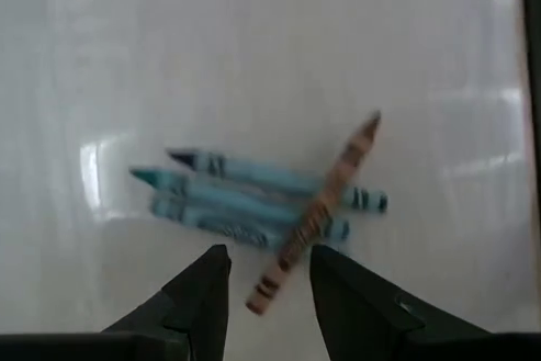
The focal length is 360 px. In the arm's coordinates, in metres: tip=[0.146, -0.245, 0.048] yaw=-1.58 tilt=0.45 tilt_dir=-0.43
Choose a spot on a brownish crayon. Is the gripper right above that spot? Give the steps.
Brownish crayon: pixel (315, 214)
Where the gripper would land: (258, 258)
Offset right in the image ≈ 0.017 m
Offset up in the image ≈ 0.015 m
Image right, in the arm's axes = (cos(yaw), sin(yaw)) = (cos(-1.58), sin(-1.58)) = (-0.009, -1.000)
Image up, in the arm's axes = (-sin(yaw), cos(yaw)) = (1.000, -0.009)
Move = offset right × image right + offset up × image up = 0.017 × (-0.009, -1.000) + 0.015 × (1.000, -0.009) = (0.015, -0.017) m
New position = tip + move = (0.146, -0.245) + (0.015, -0.017) = (0.161, -0.262) m
Distance to move = √(0.015² + (-0.017)²) = 0.023 m
Lined up (within 0.02 m)? 0.023 ≥ 0.02, so no
